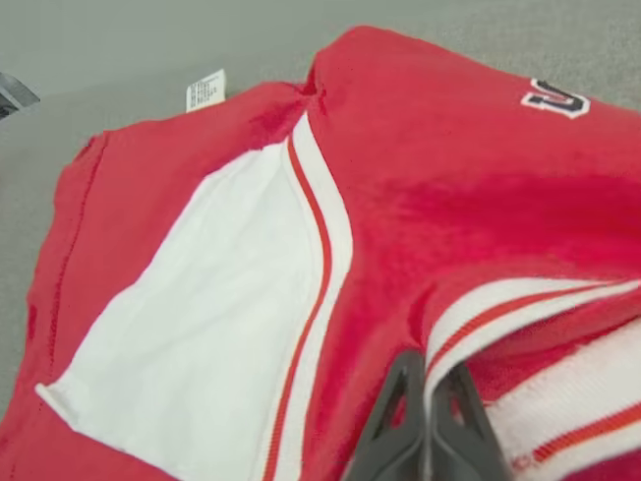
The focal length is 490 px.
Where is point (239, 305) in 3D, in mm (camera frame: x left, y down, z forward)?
(29, 24, 181)

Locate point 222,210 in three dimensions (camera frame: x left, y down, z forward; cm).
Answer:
(4.0, -1.2, 21.8)

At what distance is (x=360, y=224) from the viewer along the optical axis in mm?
164

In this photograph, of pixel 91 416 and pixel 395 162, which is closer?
pixel 395 162

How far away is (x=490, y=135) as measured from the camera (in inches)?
6.09

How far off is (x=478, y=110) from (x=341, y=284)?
0.253 ft

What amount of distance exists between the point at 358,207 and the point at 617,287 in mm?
89

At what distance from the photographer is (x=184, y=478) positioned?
0.492 ft

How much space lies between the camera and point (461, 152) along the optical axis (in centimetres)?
15.5

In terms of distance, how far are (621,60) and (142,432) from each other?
0.24 metres

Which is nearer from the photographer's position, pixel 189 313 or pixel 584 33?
pixel 189 313

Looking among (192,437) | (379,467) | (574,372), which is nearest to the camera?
(379,467)

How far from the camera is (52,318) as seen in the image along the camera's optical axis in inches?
9.36

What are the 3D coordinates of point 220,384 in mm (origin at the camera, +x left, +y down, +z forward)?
(32, 47, 163)

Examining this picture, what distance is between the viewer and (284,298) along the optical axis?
0.17 m

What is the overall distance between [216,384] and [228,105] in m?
0.16

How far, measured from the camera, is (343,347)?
13.8cm

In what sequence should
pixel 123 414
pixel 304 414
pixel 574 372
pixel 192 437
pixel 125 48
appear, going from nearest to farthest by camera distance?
pixel 574 372 → pixel 304 414 → pixel 192 437 → pixel 123 414 → pixel 125 48

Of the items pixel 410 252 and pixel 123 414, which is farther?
pixel 123 414

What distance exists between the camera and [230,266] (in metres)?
0.20

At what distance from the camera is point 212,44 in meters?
0.80

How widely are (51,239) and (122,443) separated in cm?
14.1

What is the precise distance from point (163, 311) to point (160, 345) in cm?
1.6
